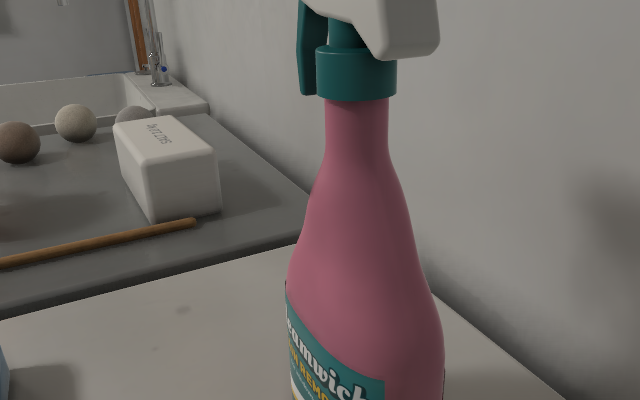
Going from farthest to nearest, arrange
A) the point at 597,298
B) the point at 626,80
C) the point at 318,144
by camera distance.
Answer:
the point at 318,144
the point at 597,298
the point at 626,80

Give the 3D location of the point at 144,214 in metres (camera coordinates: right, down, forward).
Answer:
(-0.210, 0.017, 0.608)

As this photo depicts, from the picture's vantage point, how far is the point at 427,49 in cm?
17.4

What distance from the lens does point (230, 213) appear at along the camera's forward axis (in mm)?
602

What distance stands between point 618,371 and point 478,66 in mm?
220

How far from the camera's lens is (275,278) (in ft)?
1.54

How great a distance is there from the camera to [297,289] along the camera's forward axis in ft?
0.82

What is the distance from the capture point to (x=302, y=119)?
673 millimetres

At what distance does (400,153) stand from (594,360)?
0.23 m

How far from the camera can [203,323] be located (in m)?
0.41

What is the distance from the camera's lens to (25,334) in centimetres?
40.5

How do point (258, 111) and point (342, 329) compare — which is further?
point (258, 111)

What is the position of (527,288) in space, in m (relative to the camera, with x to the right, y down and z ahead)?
(0.150, 0.064, 0.368)

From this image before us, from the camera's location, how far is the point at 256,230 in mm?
559

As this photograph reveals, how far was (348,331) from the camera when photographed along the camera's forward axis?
215 millimetres

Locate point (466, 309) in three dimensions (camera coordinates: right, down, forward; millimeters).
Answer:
(126, 94, 438)

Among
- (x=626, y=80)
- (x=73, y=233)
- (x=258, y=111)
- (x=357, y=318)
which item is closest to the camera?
(x=357, y=318)

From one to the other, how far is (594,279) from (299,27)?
0.23m

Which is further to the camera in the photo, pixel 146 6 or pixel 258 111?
pixel 146 6

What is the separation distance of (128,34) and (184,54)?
1.04m

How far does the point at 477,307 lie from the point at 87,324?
0.32m

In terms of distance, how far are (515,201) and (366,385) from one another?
20.5 cm

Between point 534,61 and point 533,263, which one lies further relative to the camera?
point 533,263
